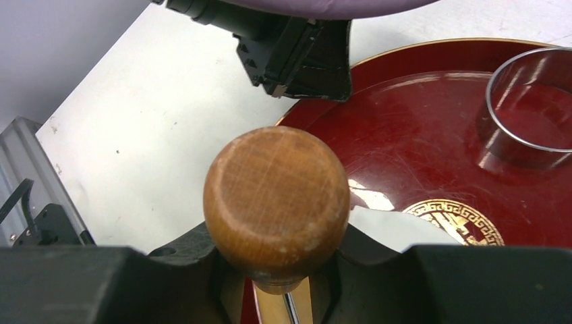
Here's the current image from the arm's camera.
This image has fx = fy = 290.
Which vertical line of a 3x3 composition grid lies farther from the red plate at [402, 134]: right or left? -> Left
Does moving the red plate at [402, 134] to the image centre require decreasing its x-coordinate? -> Yes
